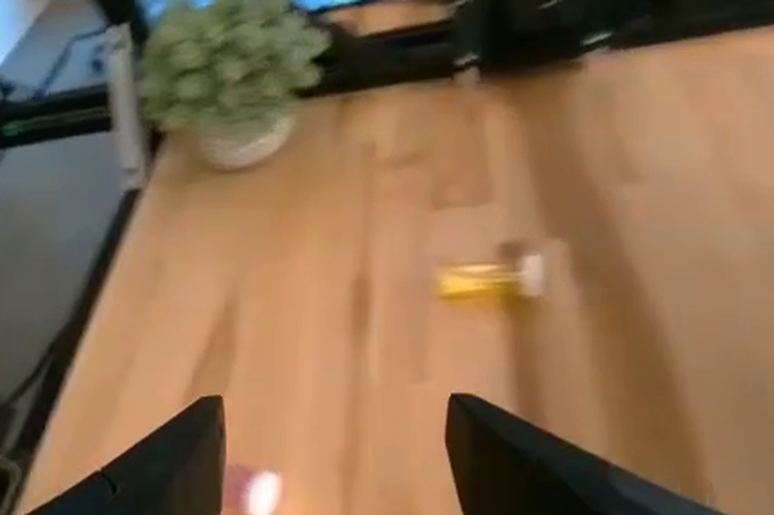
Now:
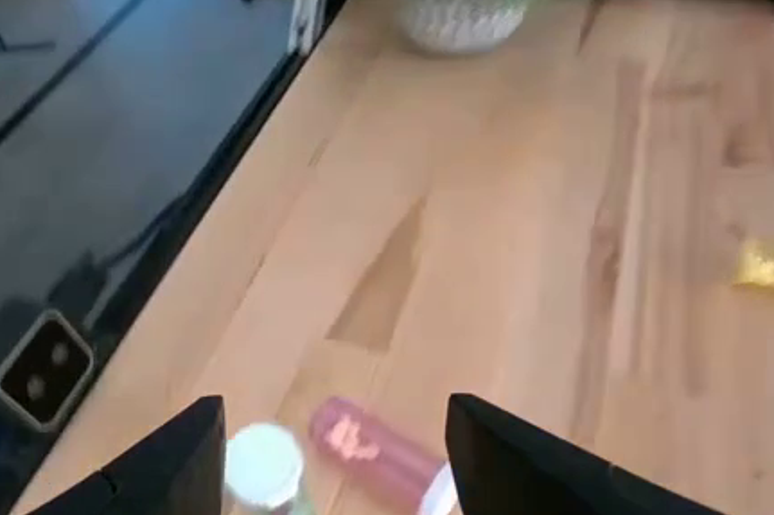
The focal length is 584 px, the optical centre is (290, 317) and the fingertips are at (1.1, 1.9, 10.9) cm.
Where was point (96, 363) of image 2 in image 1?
[21, 471]
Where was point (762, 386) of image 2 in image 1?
[461, 365]
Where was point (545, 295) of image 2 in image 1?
[323, 337]
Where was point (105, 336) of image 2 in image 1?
[23, 452]
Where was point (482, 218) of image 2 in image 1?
[277, 292]
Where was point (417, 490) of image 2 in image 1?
[244, 496]
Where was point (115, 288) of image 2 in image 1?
[27, 410]
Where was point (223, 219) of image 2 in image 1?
[98, 338]
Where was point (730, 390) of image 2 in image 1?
[442, 373]
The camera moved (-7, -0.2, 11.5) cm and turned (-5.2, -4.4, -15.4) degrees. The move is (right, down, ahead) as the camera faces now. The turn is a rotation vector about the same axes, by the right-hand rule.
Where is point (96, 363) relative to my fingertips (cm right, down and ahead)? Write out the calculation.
Match in image 1: (21, 471)
Lens distortion: too large to triangulate
Depth by eye ≈ 28.9 cm
Right of the camera = (x - centre x) * depth / focal length = (96 - 290) * 28.9 / 584 = -9.6 cm
Down from the camera = (y - centre y) * depth / focal length = (363 - 317) * 28.9 / 584 = 2.3 cm
Offset = (right, down, depth) - fingertips = (-9.6, 2.3, 28.9) - (1.1, 1.9, 10.9) = (-10.7, 0.4, 18.0) cm
Would the fingertips close on that exact spot? no
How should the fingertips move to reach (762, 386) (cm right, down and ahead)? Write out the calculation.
Match in image 1: (461, 365)
Lens distortion: small
Corrected for the turn = (461, 365) rotated by (5.2, 4.4, 15.4) degrees = (497, 364)
Disparity in x = 497 - 762 = -265 px
Pixels from centre = 497 - 290 = 207 px
Depth = (focal length * move right - pixels from centre * move ahead) / disparity = (584 * (-7) - 207 * 11.5) / (-265) = (-4088 - 2380.5) / (-265) = -6468.5 / (-265) = 24.4 cm
Right of the camera ≈ 20.0 cm
Down from the camera ≈ 2.9 cm
Offset = (right, down, depth) - fingertips = (20.0, 2.9, 24.4) - (1.1, 1.9, 10.9) = (18.9, 1.0, 13.5) cm
Would the fingertips close on that exact spot? no
